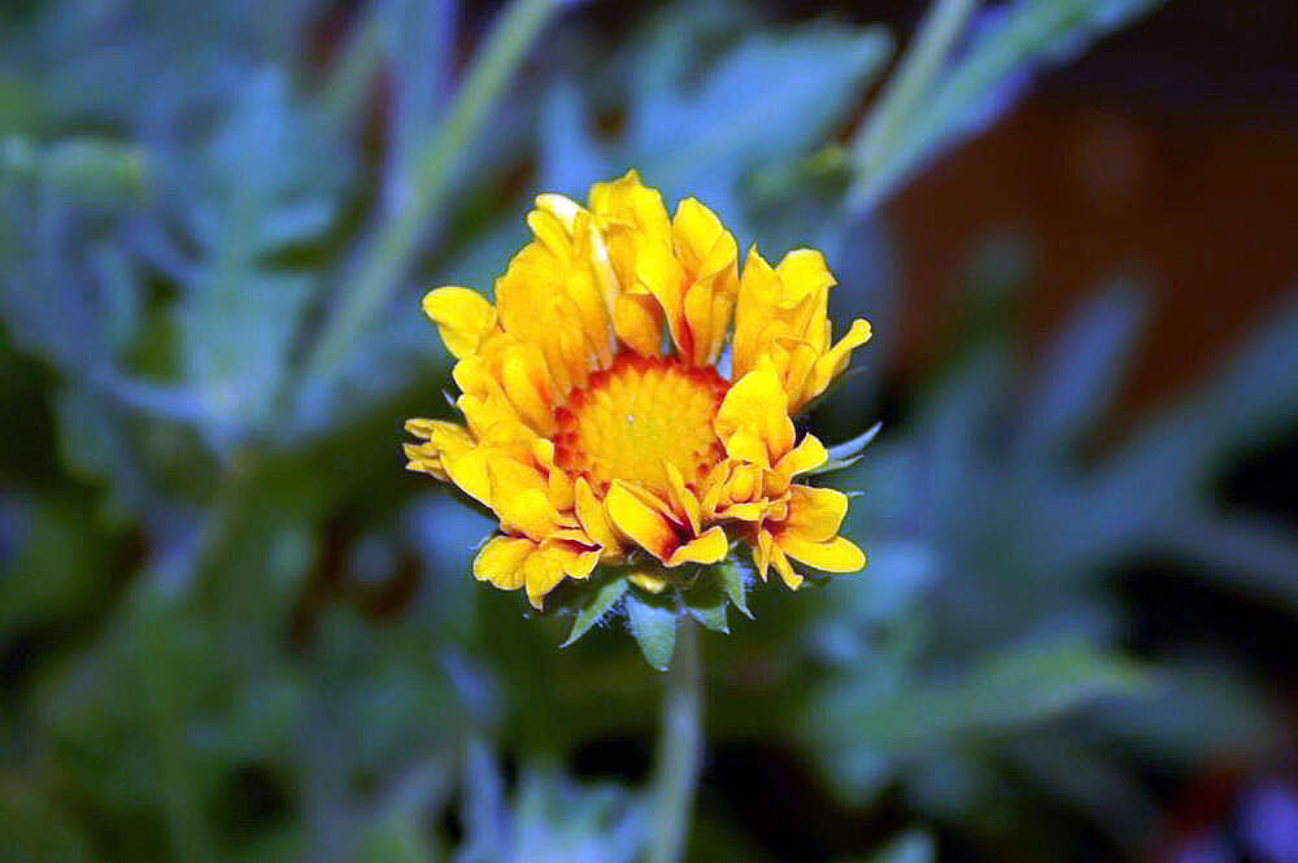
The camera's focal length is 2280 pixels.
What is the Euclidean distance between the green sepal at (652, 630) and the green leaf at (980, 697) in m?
0.106 metres

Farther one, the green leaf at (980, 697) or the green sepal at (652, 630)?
The green leaf

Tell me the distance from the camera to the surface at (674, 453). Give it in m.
0.264 metres

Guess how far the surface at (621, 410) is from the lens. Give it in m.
0.266 metres

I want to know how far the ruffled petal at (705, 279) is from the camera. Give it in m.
0.248 metres

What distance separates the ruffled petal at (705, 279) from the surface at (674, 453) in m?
0.025 metres

